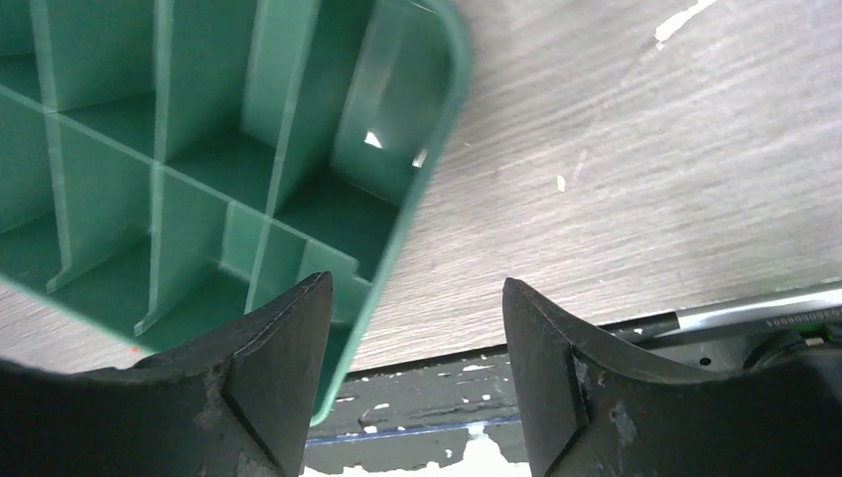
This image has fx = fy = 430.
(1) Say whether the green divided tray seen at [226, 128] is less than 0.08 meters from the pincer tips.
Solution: No.
